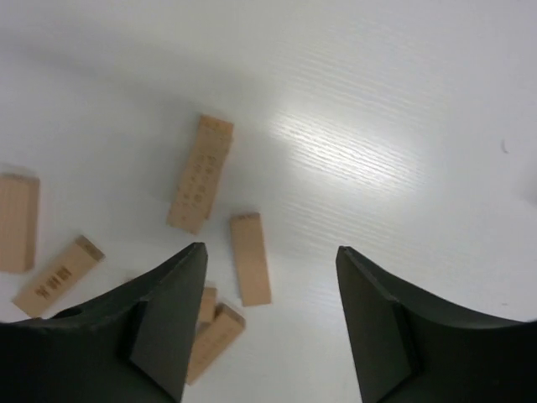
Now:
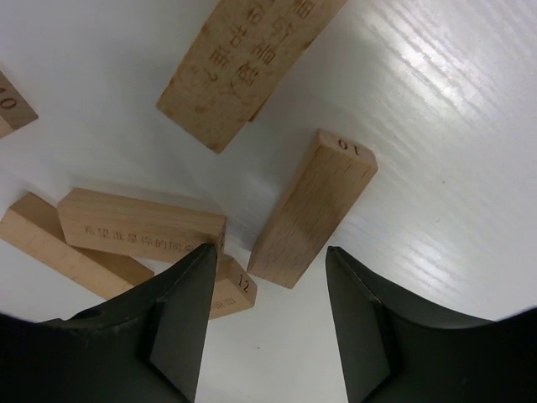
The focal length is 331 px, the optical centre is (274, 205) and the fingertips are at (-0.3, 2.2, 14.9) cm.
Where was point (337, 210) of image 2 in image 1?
[264, 247]
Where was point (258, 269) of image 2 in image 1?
[243, 301]
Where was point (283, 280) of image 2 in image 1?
[262, 299]
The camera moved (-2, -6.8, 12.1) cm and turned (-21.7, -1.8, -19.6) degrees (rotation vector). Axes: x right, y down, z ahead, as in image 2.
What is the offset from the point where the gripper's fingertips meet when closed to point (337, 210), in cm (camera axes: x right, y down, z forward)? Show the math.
In image 1: (264, 247)
Lens distortion: small
With the camera's turn undone = (264, 247) rotated by (21.7, 1.8, 19.6) degrees = (282, 118)
Shift in y = 118 - 210 = -92 px
Pixels from centre = 118 - 205 = -87 px
Depth = (focal length * move down - pixels from centre * move ahead) / shift = (331 * (-6.8) - (-87) * 12.1) / (-92) = (-2250.8 - (-1052.7)) / (-92) = -1198.1 / (-92) = 13.0 cm
Right of the camera = (x - centre x) * depth / focal length = (337 - 274) * 13.0 / 331 = 2.5 cm
Down from the camera = (y - centre y) * depth / focal length = (210 - 205) * 13.0 / 331 = 0.2 cm
From the fingertips = (right, down, depth) - fingertips = (2.5, 0.2, 13.0) - (-0.3, 2.2, 14.9) = (2.8, -2.0, -1.9) cm
Would the fingertips close on that exact spot? no
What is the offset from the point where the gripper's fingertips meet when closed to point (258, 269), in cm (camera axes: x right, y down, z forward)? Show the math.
In image 1: (243, 301)
Lens distortion: small
With the camera's turn undone = (243, 301) rotated by (21.7, 1.8, 19.6) degrees = (246, 162)
Shift in y = 162 - 269 = -107 px
Pixels from centre = 162 - 205 = -43 px
Depth = (focal length * move down - pixels from centre * move ahead) / shift = (331 * (-6.8) - (-43) * 12.1) / (-107) = (-2250.8 - (-520.3)) / (-107) = -1730.5 / (-107) = 16.2 cm
Right of the camera = (x - centre x) * depth / focal length = (258 - 274) * 16.2 / 331 = -0.8 cm
Down from the camera = (y - centre y) * depth / focal length = (269 - 205) * 16.2 / 331 = 3.1 cm
From the fingertips = (right, down, depth) - fingertips = (-0.8, 3.1, 16.2) - (-0.3, 2.2, 14.9) = (-0.5, 0.9, 1.3) cm
Would the fingertips close on that exact spot? maybe
